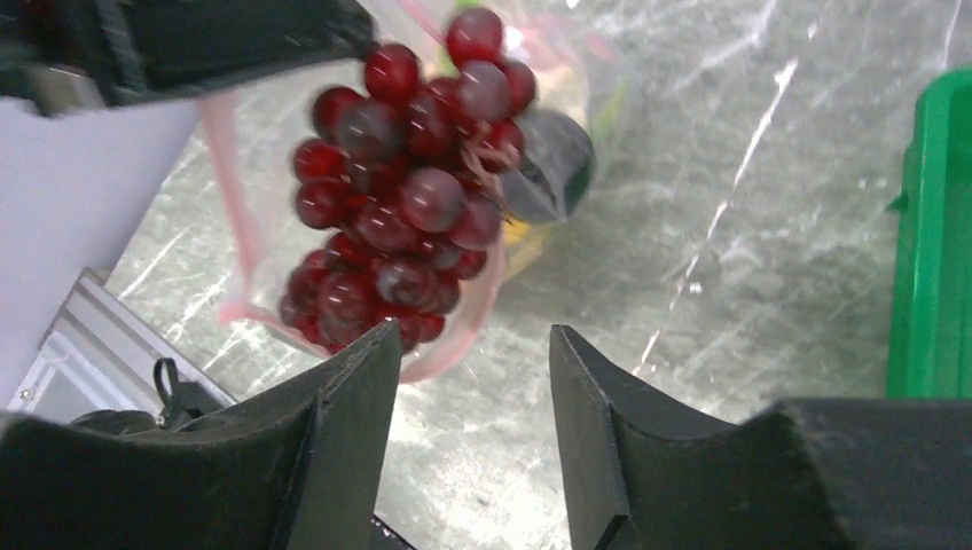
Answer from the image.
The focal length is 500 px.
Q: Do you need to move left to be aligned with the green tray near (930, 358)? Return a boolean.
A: false
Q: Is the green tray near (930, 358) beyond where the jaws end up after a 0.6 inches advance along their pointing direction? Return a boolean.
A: true
